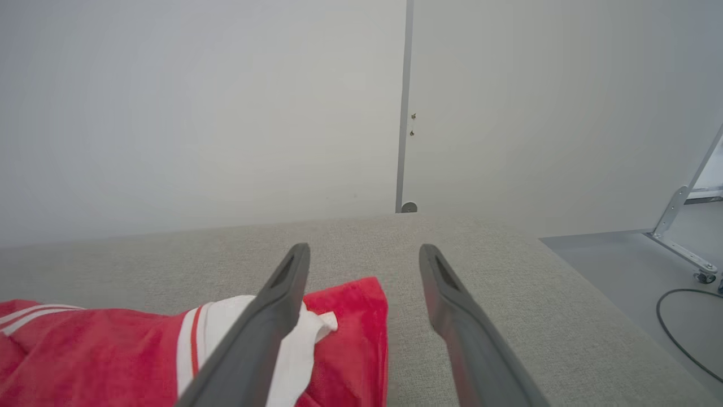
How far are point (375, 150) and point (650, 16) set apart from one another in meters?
0.668

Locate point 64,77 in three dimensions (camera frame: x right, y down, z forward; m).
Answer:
(-0.501, -0.214, 0.447)

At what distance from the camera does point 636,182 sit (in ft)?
2.472

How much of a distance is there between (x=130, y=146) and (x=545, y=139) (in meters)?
0.901

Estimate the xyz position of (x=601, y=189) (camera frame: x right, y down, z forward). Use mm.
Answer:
(660, -39, 750)

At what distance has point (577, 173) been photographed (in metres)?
0.722

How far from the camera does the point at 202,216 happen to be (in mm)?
602

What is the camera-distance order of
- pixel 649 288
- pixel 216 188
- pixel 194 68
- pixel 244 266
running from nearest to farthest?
pixel 244 266, pixel 194 68, pixel 216 188, pixel 649 288

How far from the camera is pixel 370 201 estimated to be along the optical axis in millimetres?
656

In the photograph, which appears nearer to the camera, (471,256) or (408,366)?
(408,366)

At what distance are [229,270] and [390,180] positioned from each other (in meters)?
0.406

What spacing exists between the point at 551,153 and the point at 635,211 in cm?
37.9

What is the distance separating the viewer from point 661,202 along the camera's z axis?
794mm

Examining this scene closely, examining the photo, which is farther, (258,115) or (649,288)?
(649,288)

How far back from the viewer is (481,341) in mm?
67

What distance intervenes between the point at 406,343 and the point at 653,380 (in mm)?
204

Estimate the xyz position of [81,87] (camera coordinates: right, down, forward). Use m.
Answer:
(-0.480, -0.200, 0.459)

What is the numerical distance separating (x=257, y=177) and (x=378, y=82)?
31.2 centimetres

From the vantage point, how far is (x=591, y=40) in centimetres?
58.2

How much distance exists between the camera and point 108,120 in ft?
1.606

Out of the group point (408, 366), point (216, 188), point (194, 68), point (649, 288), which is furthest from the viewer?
point (649, 288)

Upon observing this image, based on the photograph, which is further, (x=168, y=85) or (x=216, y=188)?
(x=216, y=188)

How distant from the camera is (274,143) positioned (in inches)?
22.19
